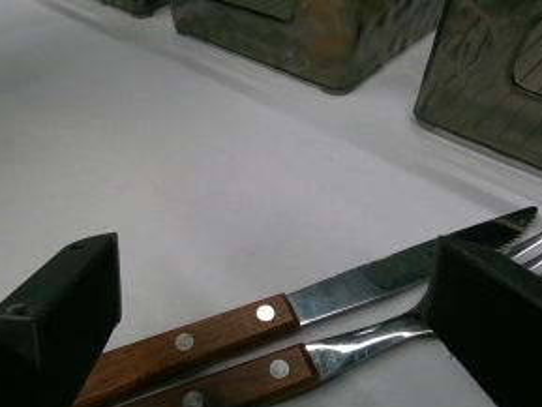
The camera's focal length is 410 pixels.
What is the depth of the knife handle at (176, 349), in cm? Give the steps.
True size ≈ 1.3 cm
Edge pixels: (169, 332), (185, 371)
Apparent size = √((185 - 169)² + (371 - 332)²) = 42 px
Distance = focal length × true size / apparent size = 410 × 1.3 / 42 = 12.7 cm
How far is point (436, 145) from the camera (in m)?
0.191
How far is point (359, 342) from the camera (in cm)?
12.9
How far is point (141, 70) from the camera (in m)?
0.264
